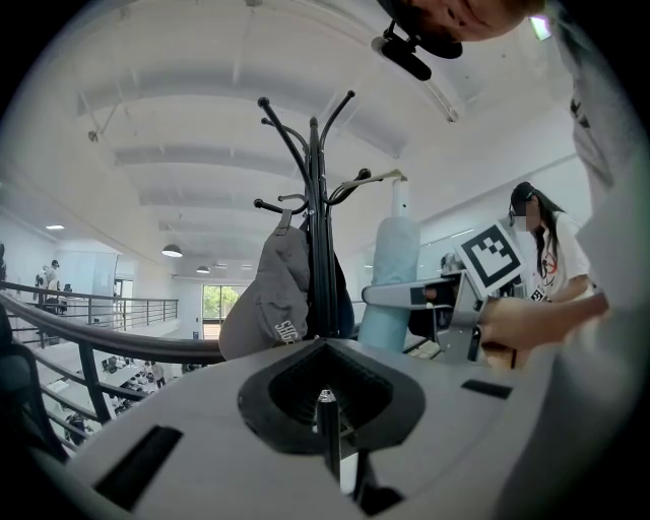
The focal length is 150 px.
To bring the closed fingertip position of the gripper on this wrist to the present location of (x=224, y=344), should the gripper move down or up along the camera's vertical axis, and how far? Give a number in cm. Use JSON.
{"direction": "down", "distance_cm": 7.0}

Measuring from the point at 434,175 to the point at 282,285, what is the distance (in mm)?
2849

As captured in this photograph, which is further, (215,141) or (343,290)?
(215,141)

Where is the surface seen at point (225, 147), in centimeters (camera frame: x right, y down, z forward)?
(-195.3, -226.0, 230.6)

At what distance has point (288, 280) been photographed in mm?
217

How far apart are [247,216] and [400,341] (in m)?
5.107

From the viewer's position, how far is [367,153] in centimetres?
273.8

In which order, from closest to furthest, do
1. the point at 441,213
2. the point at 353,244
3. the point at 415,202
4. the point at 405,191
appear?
the point at 405,191 → the point at 441,213 → the point at 415,202 → the point at 353,244

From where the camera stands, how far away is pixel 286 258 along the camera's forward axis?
0.234 metres

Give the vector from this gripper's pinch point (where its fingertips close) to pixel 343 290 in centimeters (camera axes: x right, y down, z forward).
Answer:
(3.6, 1.4, 24.2)

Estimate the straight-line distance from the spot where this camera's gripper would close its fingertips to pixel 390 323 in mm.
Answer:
112

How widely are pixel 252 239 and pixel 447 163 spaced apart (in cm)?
598.8

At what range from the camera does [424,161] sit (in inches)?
81.53

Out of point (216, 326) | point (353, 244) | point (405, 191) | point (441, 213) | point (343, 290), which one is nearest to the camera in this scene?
point (405, 191)

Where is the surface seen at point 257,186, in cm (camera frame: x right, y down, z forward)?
(-166.2, -186.6, 338.4)

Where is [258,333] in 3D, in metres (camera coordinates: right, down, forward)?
(-0.097, 0.104, 0.201)

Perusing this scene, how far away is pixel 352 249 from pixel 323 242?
11.683 ft

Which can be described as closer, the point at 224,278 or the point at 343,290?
the point at 343,290

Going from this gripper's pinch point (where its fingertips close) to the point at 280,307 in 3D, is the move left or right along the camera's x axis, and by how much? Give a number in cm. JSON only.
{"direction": "left", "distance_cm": 7.0}

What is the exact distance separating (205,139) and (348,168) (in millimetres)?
3022

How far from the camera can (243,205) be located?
12.989 feet

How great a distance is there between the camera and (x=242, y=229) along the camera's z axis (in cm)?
492.2

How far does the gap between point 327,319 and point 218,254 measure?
7.012 m

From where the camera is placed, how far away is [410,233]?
0.198 m

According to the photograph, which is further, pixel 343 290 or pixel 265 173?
pixel 265 173

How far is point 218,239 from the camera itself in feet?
16.892

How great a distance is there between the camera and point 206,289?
508.8cm
